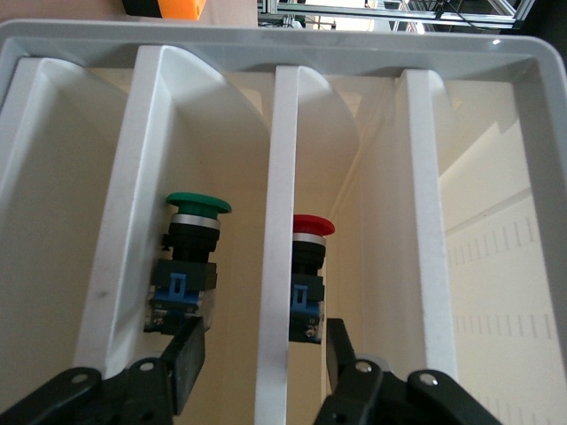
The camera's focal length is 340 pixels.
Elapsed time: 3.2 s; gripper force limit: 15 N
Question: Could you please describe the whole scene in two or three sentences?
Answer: A light grey bin is split by upright dividers into several narrow compartments. Two push-button switches, one with a green cap and one with a red cap, sit in separate compartments. Black gripper fingers reach in from the bottom edge, and there is an orange and black object and some metal framing beyond the bin.

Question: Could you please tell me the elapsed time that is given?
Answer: The elapsed time is 3.2 s.

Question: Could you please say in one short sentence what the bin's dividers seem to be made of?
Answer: The dividers seem to be made of plastic.

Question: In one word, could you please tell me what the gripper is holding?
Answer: Nothing

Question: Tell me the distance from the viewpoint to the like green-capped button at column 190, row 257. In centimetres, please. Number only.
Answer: 19.3

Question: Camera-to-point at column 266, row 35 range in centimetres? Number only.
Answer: 17.3

